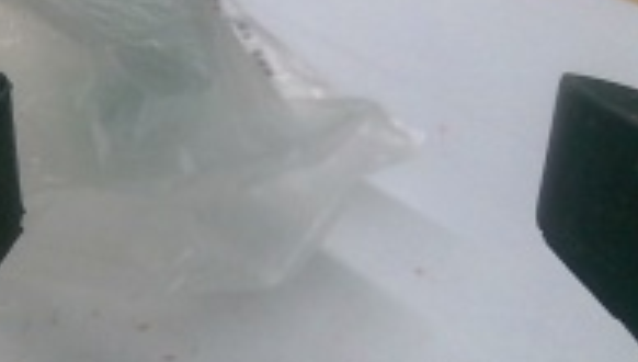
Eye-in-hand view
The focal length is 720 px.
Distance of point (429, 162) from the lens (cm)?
26.9
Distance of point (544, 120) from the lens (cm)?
30.3
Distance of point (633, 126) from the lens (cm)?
9.3
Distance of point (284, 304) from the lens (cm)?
21.4
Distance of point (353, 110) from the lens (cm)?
25.7
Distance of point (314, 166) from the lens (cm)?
24.7
